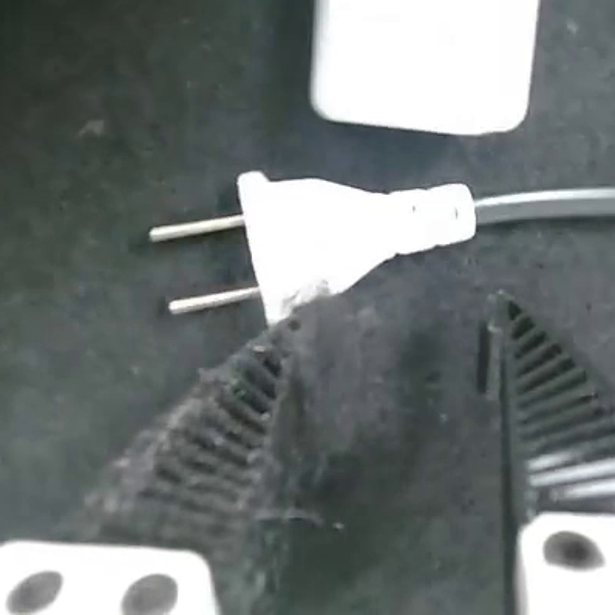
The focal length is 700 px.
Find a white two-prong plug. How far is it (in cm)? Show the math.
Position in the image: (319, 235)
Opposite edges: (289, 180), (338, 293)
Span in the image = √((338 − 289)² + (293 − 180)²) = 123 px
True span ≈ 2.2 cm
Depth = focal length × true span ÷ span in the image = 700 × 2.2 ÷ 123 = 12.5 cm
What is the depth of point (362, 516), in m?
0.14
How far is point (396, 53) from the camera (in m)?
0.10
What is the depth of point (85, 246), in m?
0.11
